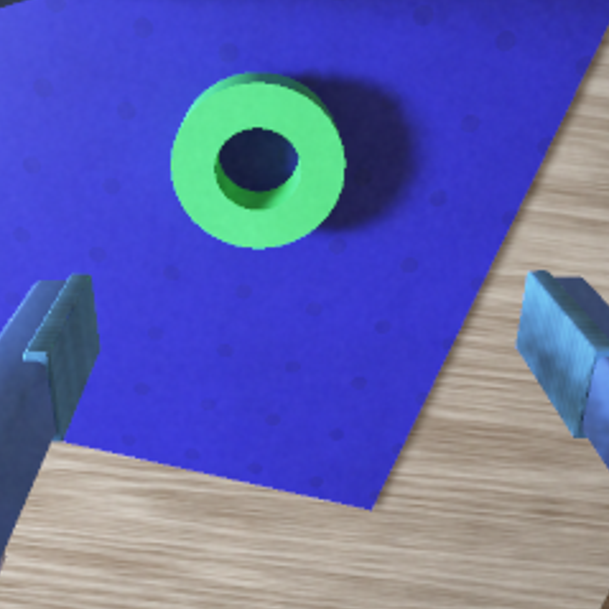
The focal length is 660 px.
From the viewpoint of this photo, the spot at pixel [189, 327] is 29.6 cm away.
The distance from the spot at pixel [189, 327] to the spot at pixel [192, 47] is 12.2 cm.
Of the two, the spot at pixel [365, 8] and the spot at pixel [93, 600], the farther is the spot at pixel [93, 600].
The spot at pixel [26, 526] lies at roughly 35.9 cm from the camera.
